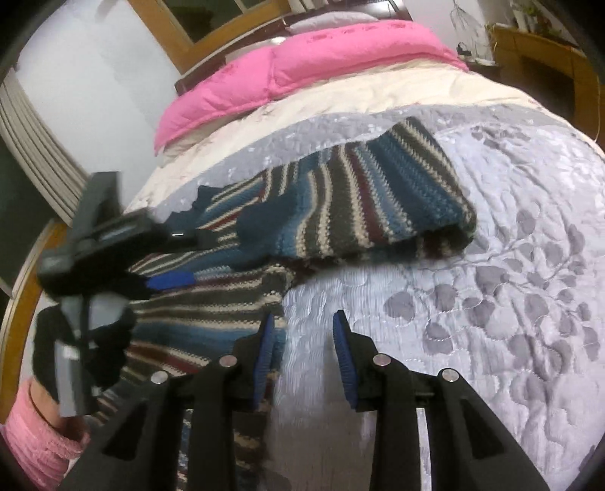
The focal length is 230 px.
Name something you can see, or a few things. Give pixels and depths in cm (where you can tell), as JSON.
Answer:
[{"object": "bedspread", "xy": [492, 302], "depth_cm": 11.4}, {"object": "folded sleeve", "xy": [378, 204], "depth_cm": 17.9}, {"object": "pink sleeve", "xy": [42, 434]}, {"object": "cream blanket", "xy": [378, 94], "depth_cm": 44.5}, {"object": "pink duvet", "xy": [295, 64], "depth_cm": 58.6}]

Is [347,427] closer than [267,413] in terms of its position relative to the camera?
Yes

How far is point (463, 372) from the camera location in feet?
0.327

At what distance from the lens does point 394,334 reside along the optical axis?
0.134 meters

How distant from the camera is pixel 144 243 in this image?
14.0cm

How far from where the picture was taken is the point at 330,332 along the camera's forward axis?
15.4 cm

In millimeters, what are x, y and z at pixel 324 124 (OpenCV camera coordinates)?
(36, -220, 339)

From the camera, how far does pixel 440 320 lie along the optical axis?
12.6 cm

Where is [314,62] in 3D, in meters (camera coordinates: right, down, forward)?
(0.038, -0.641, 0.566)

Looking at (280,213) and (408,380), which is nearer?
(408,380)

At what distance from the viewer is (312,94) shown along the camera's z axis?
56.8 centimetres

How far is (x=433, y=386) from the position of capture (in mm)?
65

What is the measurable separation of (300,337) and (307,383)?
36 mm

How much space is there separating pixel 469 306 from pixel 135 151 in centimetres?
217.1

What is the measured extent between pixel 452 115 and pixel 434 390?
383 mm

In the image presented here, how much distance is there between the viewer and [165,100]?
1.405m

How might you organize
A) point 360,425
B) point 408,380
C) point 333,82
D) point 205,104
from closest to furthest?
point 408,380
point 360,425
point 333,82
point 205,104

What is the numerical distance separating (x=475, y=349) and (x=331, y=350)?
96mm
